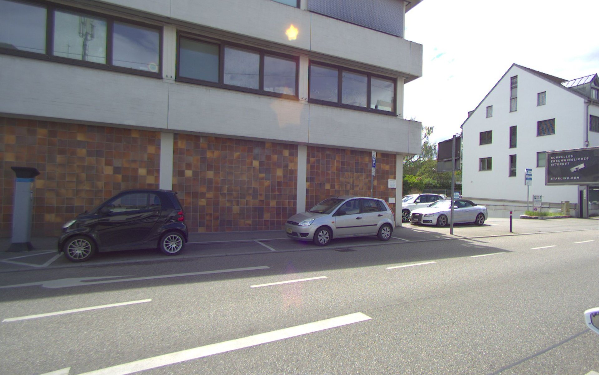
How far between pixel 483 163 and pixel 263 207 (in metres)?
36.4

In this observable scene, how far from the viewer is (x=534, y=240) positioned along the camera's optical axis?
34.1 ft

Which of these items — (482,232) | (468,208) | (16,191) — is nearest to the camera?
(16,191)

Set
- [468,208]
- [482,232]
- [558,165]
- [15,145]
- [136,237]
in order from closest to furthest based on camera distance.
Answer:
[136,237] < [15,145] < [482,232] < [468,208] < [558,165]

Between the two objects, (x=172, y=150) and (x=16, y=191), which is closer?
(x=16, y=191)

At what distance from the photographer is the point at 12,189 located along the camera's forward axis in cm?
757

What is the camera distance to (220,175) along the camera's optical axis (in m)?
11.6

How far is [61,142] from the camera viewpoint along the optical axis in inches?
379

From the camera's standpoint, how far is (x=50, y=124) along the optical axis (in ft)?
31.2

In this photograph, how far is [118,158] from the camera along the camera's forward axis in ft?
33.6

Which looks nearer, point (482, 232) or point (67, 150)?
point (67, 150)

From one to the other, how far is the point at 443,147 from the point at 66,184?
1418cm

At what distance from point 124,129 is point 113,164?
118 centimetres

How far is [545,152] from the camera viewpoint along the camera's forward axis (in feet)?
87.9

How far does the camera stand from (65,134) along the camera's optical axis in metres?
9.63

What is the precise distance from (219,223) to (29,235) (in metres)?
5.52

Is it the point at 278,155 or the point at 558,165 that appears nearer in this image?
the point at 278,155

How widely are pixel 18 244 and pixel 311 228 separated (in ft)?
24.4

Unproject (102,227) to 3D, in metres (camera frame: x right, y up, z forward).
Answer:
(-4.36, -0.80, 6.72)

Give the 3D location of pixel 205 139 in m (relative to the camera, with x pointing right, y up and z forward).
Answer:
(-3.58, 1.79, 11.39)

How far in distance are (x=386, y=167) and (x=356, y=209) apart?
5.79 m

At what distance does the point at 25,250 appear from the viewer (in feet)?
23.9

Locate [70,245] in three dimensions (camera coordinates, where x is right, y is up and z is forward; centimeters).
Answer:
(-496, -114, 659)
